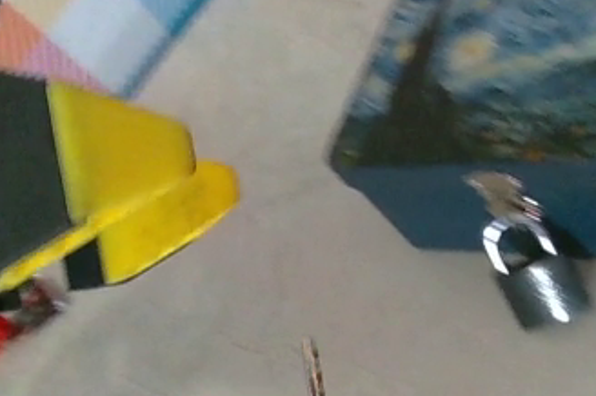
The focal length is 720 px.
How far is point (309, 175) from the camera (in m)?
0.455
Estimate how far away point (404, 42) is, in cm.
33.6
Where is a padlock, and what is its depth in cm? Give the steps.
Location: (544, 287)
Edge pixels: (507, 216), (560, 322)
Size in the image = √((560 − 507)² + (322 − 216)²) = 119 px
Real size ≈ 4.9 cm
Depth = focal length × real size / size in the image = 720 × 4.9 / 119 = 29.6 cm
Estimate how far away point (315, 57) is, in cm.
52.2
